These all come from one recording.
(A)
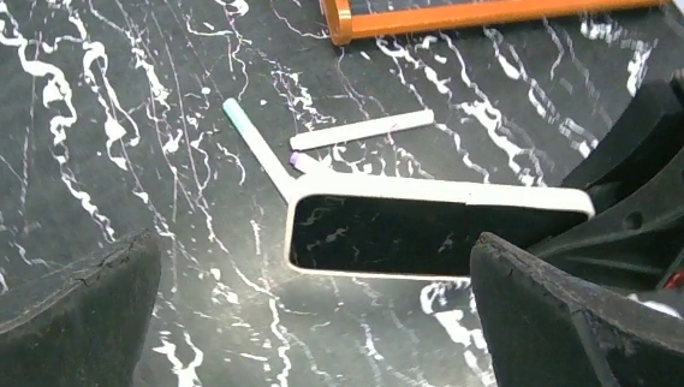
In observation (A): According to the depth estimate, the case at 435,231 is twenty-six centimetres from the camera.
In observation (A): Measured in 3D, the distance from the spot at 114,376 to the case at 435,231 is seventeen centimetres.
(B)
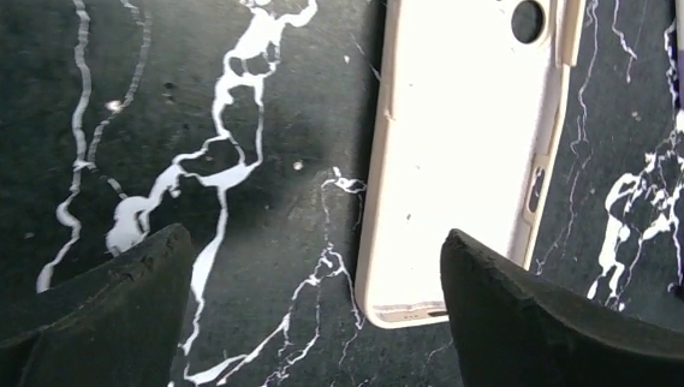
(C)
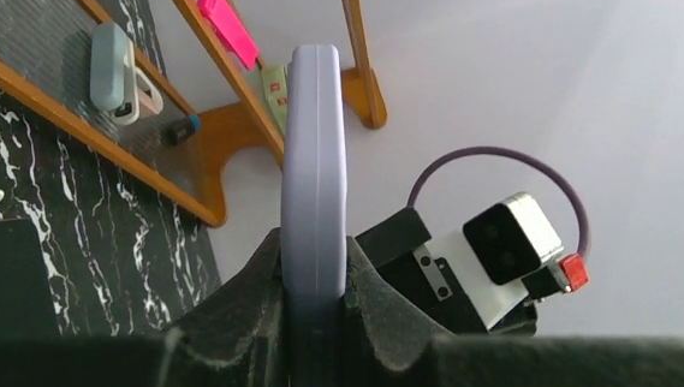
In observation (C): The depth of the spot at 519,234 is twenty-nine centimetres.
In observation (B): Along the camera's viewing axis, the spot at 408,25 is seventeen centimetres out.
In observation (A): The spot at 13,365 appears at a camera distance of eight centimetres.
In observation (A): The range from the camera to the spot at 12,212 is thirty-eight centimetres.
